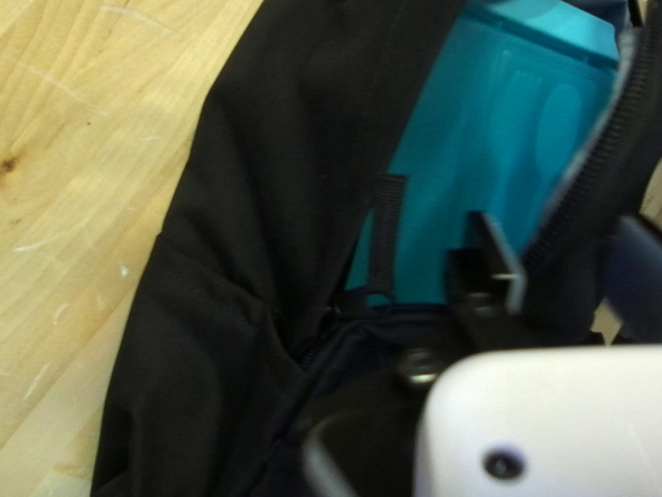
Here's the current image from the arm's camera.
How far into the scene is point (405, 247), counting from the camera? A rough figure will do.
Depth: 25 centimeters.

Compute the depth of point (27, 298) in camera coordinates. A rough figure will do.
Roughly 25 centimeters from the viewpoint.

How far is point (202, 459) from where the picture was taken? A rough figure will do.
I'd estimate 25 centimeters.

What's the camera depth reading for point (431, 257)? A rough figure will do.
26 centimeters or so.

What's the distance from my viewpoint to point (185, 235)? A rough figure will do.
Roughly 26 centimeters from the viewpoint.

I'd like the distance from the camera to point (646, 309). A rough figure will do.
It's roughly 13 centimeters from the lens.

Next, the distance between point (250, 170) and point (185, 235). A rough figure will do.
About 5 centimeters, straight-line.

